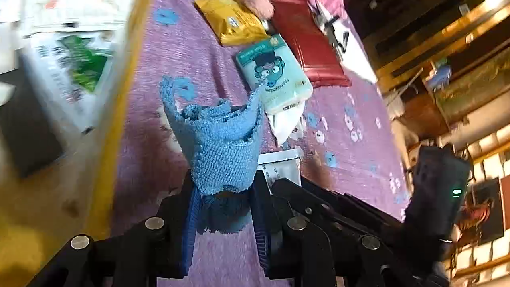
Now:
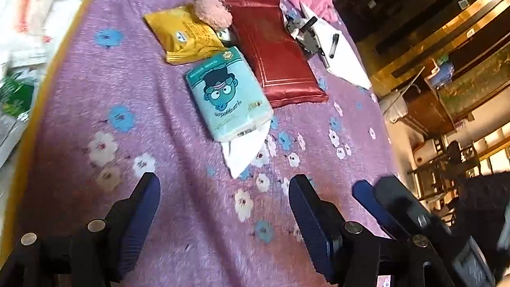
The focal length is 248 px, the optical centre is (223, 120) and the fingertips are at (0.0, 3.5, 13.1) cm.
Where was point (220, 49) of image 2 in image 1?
[263, 36]
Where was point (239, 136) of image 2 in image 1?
[284, 110]
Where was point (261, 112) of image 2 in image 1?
[305, 89]
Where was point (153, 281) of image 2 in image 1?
[218, 237]
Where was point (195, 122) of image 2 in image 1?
[245, 97]
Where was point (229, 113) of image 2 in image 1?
[278, 89]
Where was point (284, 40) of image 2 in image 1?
[316, 32]
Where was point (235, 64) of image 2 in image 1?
[282, 49]
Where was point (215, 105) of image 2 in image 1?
[265, 82]
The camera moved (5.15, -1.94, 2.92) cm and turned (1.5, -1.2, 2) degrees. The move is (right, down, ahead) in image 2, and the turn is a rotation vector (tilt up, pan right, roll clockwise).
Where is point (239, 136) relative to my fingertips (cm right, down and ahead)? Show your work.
In image 1: (284, 110)
Lens distortion: small
Without the rotation = (284, 110) rotated by (-1.5, 1.2, -2) degrees = (289, 114)
Parallax in x = 289 - 239 = 50 px
Pixels from centre = 289 - 223 = 66 px
Depth = (focal length × move right - pixels from centre × move ahead) / parallax = (248 × 5.15 - 66 × 2.92) / 50 = (1277.2 - 192.72) / 50 = 1084.48 / 50 = 21.7 cm
Right of the camera = (x - centre x) × depth / focal length = (239 - 223) × 21.7 / 248 = 1.4 cm
Down from the camera = (y - centre y) × depth / focal length = (136 - 120) × 21.7 / 248 = 1.4 cm
Offset = (right, down, depth) - fingertips = (1.4, 1.4, 21.7) - (0.0, 3.5, 13.1) = (1.4, -2.1, 8.6) cm
If I closed now, would that point be between the fingertips? no
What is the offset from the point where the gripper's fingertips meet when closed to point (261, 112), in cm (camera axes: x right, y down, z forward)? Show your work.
In image 1: (305, 89)
Lens distortion: small
Without the rotation = (305, 89) rotated by (-1.5, 1.2, -2) degrees = (310, 92)
Parallax in x = 310 - 261 = 49 px
Pixels from centre = 310 - 223 = 87 px
Depth = (focal length × move right - pixels from centre × move ahead) / parallax = (248 × 5.15 - 87 × 2.92) / 49 = (1277.2 - 254.04) / 49 = 1023.16 / 49 = 20.9 cm
Right of the camera = (x - centre x) × depth / focal length = (261 - 223) × 20.9 / 248 = 3.2 cm
Down from the camera = (y - centre y) × depth / focal length = (112 - 120) × 20.9 / 248 = -0.7 cm
Offset = (right, down, depth) - fingertips = (3.2, -0.7, 20.9) - (0.0, 3.5, 13.1) = (3.2, -4.2, 7.8) cm
If I closed now, would that point be between the fingertips? no
